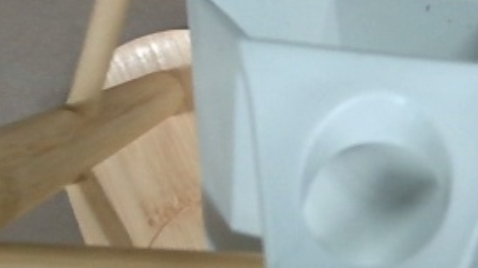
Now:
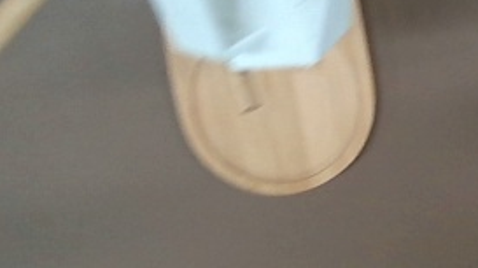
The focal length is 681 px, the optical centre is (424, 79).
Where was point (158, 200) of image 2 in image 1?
out of view
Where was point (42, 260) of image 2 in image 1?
out of view
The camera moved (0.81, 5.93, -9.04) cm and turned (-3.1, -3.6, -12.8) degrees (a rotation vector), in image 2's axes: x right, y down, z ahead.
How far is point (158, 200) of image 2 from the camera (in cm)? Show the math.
Match in image 1: out of view, so can't triangulate
Depth ~ 49.8 cm
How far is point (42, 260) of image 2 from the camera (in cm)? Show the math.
Match in image 1: out of view, so can't triangulate
Depth ~ 50.3 cm
